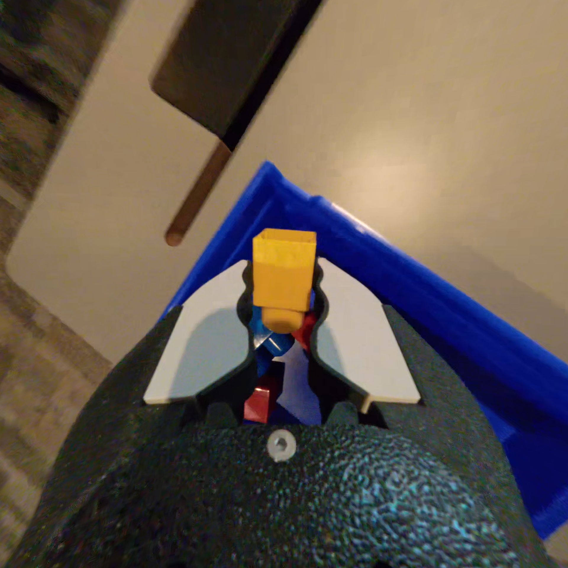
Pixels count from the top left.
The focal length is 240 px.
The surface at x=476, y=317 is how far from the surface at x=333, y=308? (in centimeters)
Roughly 8.1 cm.
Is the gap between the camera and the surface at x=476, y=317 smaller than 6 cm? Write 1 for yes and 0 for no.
0
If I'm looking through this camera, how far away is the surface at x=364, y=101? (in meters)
Roughly 0.210 m.
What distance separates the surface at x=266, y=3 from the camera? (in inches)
Roughly 8.5 in.
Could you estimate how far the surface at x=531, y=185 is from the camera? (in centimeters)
Roughly 19.4 cm.
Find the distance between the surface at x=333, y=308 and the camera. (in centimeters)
Roughly 9.4 cm.
